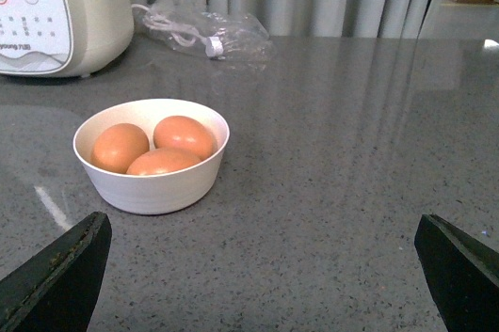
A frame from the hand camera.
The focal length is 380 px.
**how far away is the bowl at (157, 194) from the camera in this shot
Report lengths in metres. Tell me briefly.**
Approximately 0.255 m.

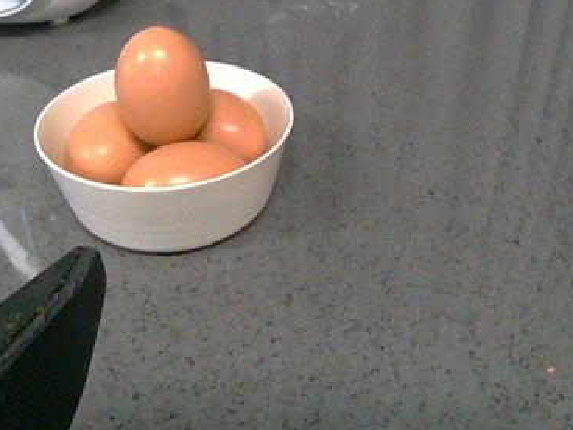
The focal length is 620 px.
**how far away is the egg at (161, 72) from the camera in this shot
Report lengths in metres. Tell me briefly.**
Approximately 0.267 m.

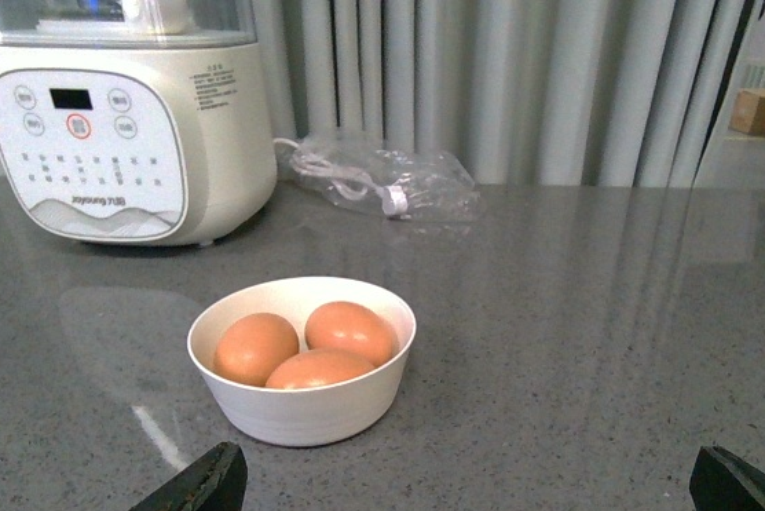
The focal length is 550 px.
**how far away is the bowl at (308, 416) from the camera in this shot
Report lengths in metres. Tell me briefly.**
Approximately 0.254 m.

